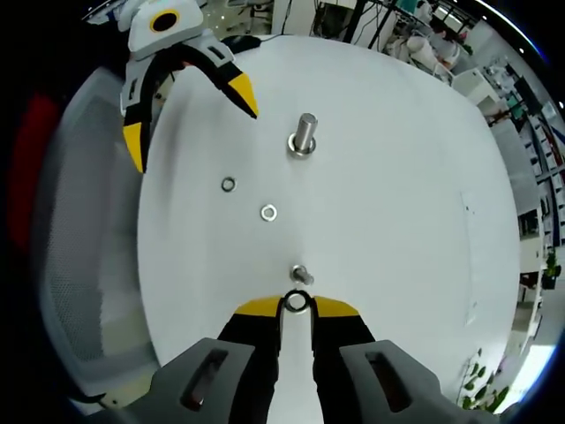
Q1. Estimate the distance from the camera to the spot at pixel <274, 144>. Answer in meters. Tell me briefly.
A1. Roughly 0.239 metres.

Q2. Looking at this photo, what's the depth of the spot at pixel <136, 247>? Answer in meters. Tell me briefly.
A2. Estimated at 0.200 metres.

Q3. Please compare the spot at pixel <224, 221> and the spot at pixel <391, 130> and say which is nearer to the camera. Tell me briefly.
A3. Pretty sure it's the spot at pixel <224, 221>.

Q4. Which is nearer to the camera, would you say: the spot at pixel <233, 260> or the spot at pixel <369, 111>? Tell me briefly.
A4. The spot at pixel <233, 260> is closer.

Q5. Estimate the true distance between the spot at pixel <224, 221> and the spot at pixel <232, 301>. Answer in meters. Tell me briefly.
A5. Around 0.095 metres, point to point.

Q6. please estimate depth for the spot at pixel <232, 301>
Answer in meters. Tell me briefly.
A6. 0.195 metres.

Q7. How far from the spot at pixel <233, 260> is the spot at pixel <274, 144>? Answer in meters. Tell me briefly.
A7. Just about 0.157 metres.

